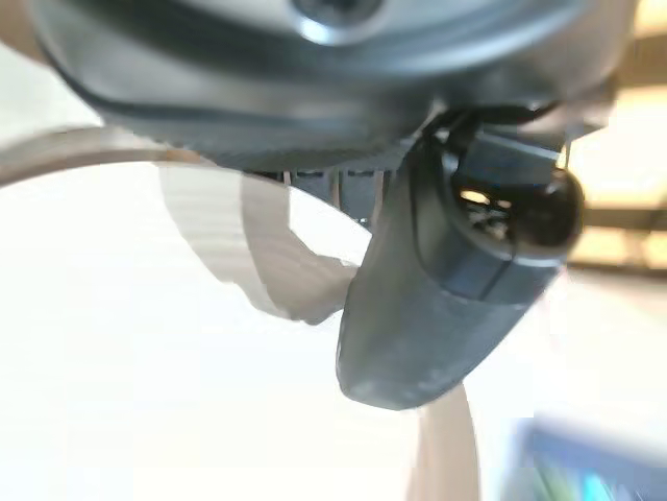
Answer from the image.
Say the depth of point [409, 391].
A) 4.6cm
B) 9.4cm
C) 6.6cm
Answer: B
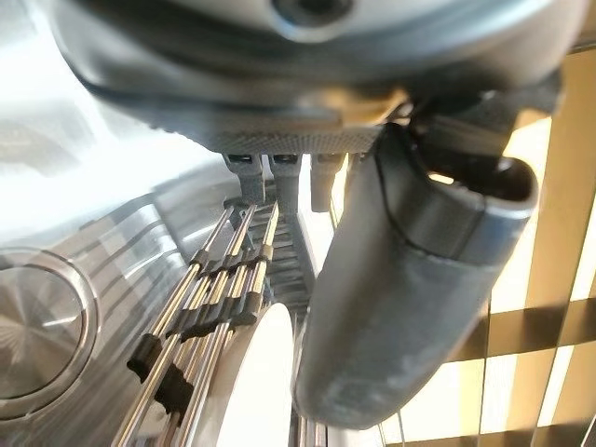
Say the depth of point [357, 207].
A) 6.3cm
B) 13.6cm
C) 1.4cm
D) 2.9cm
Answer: A
